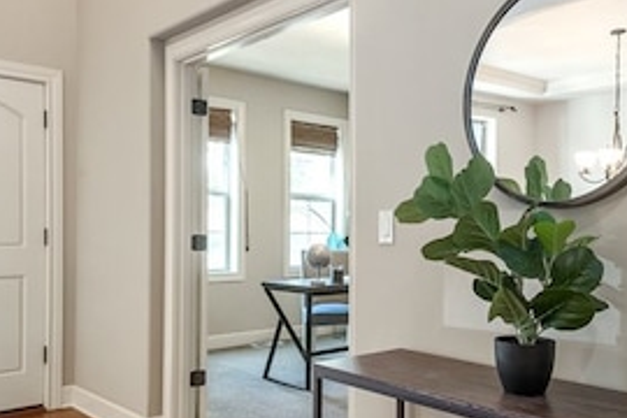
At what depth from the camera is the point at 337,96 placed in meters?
7.03

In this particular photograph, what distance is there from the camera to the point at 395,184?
2113 mm

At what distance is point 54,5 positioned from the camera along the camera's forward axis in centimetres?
425

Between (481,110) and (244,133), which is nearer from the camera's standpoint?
(481,110)

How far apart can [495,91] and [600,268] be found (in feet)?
2.12

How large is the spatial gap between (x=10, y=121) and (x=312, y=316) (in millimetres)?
2274

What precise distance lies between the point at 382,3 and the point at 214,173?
14.0ft

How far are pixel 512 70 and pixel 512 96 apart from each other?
0.22 feet

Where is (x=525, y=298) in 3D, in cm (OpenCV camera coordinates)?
(54, 22, 159)

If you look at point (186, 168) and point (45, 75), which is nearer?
point (186, 168)

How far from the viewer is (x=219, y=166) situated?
6297 millimetres

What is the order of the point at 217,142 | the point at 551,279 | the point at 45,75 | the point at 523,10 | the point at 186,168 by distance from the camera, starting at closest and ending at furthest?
the point at 551,279
the point at 523,10
the point at 186,168
the point at 45,75
the point at 217,142

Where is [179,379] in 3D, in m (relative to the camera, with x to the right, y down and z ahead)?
(-0.65, 0.87, 3.41)

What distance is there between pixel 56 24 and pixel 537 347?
3743mm

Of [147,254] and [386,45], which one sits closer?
[386,45]

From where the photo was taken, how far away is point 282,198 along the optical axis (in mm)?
6612

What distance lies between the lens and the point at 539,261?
140 cm

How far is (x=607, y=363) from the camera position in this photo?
151 centimetres

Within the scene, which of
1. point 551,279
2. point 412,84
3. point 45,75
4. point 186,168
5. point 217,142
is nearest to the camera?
point 551,279

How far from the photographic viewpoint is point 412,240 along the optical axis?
6.75 feet

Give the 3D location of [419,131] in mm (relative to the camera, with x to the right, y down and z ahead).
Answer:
(339, -241, 2032)

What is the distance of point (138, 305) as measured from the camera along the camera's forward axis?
11.6 ft

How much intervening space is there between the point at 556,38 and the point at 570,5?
3.4 inches
